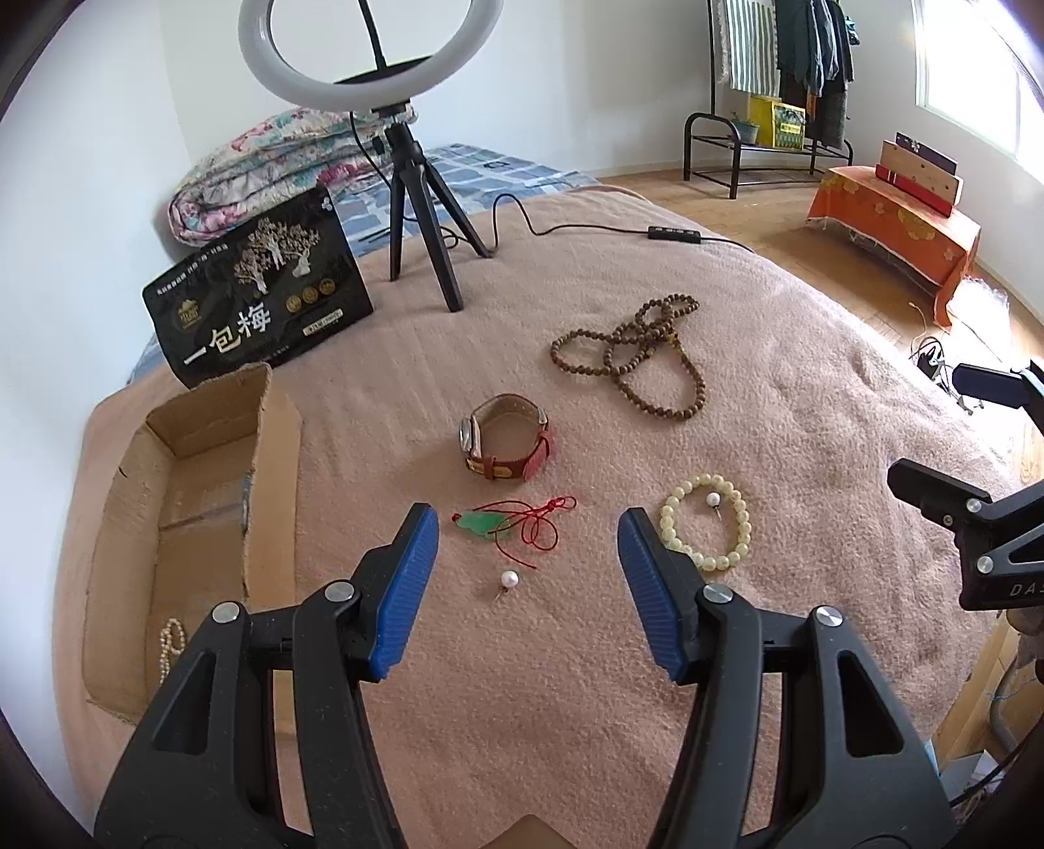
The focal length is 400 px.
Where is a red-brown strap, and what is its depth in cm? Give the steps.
Location: (505, 437)
Opposite edges: (459, 437), (551, 437)
Size in pixels = 551 - 459 = 92 px
Real size ~ 5.5 cm
Distance = focal length * real size / size in pixels = 400 * 5.5 / 92 = 23.9 cm
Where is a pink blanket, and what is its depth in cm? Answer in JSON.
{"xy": [782, 457], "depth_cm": 22.6}
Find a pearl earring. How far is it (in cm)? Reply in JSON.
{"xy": [507, 578], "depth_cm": 19.5}
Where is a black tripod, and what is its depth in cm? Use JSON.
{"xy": [422, 213], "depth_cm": 35.4}
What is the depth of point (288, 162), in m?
0.778
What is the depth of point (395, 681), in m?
0.163
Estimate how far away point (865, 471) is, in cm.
20.4
